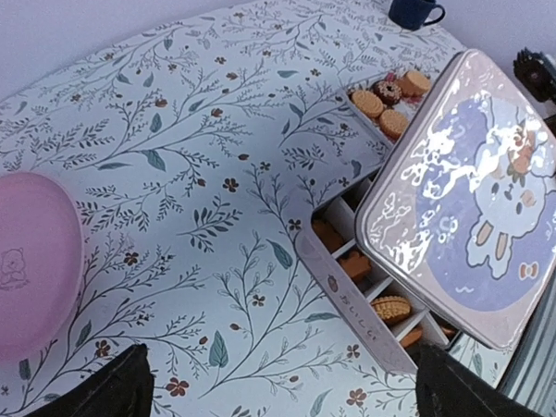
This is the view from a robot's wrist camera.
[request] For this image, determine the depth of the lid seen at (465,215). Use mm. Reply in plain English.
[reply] I'd estimate 190 mm.
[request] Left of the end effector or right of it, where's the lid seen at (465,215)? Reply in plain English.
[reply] Right, judging by the image.
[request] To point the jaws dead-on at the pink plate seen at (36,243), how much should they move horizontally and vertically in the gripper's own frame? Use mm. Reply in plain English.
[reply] Go 250 mm left and 54 mm down.
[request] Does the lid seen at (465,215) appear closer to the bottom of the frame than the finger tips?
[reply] No.
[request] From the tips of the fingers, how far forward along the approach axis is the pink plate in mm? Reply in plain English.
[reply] Around 147 mm to go.
